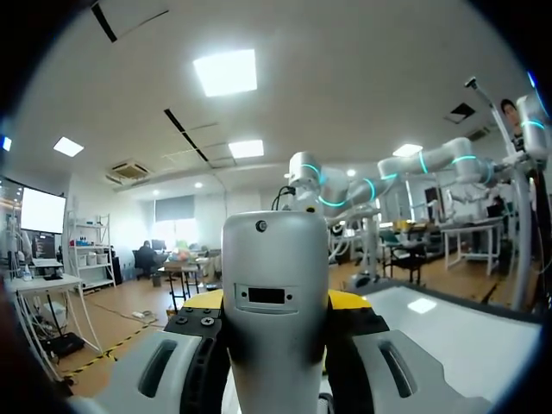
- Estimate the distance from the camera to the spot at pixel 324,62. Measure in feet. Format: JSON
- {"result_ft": 4.5}
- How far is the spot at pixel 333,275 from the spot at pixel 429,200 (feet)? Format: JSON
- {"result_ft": 12.3}
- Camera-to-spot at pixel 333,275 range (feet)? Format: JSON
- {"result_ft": 11.5}
